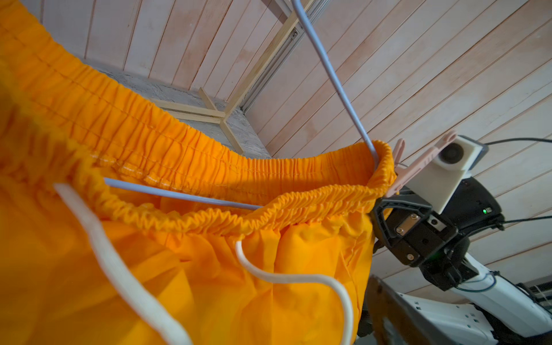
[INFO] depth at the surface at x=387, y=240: 220 millimeters
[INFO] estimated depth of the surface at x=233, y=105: 601 millimeters
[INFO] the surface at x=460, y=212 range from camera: 263 millimeters
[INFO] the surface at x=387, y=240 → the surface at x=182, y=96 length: 627 millimeters
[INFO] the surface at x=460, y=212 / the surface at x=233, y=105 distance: 565 millimeters
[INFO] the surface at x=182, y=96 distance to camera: 595 millimeters
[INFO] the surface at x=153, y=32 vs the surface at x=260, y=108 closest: The surface at x=153, y=32
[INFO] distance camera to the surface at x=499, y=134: 525 millimeters
